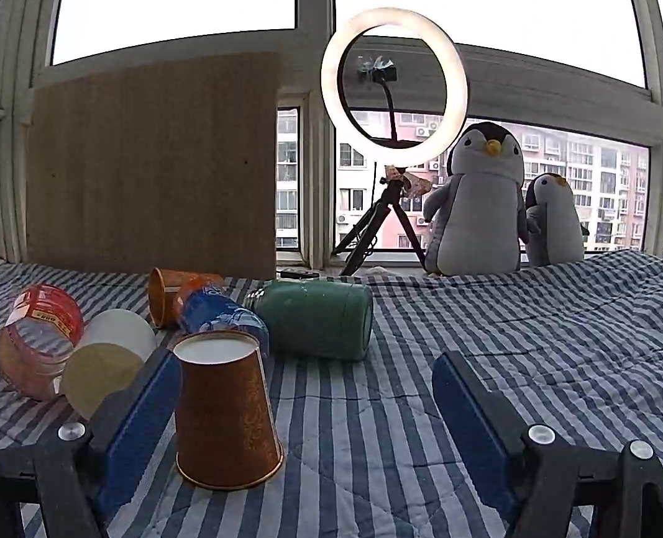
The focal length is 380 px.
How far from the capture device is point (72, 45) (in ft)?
2.03

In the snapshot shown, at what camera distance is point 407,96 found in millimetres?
630

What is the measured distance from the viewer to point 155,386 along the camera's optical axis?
0.302ft

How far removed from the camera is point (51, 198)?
24.70 inches

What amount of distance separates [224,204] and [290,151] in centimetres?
17.9

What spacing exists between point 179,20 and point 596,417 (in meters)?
0.91

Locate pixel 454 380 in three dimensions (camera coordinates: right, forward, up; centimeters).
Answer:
(3.4, 9.8, -3.1)

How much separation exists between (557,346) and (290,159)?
571mm

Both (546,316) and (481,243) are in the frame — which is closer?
(546,316)

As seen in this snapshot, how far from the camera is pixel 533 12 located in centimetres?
64.4

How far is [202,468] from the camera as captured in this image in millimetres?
202

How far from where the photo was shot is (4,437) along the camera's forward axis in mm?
194

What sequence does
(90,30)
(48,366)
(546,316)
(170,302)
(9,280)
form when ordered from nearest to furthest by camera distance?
(48,366) → (170,302) → (546,316) → (9,280) → (90,30)

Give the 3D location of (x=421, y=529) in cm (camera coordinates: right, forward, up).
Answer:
(5.3, 17.7, -14.7)

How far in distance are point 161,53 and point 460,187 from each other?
0.63m

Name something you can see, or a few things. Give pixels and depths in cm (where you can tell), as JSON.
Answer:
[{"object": "wooden board", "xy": [153, 165], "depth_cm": 62.3}, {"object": "brown paper cup", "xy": [227, 417], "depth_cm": 20.0}, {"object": "orange cup", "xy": [171, 294], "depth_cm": 40.4}, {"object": "green flask", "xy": [317, 321], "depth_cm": 35.8}, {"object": "red clear jar", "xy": [39, 338]}, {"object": "blue packet", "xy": [220, 314], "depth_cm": 32.6}]

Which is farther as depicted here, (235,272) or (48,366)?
(235,272)

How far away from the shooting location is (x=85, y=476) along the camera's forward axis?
0.06 m
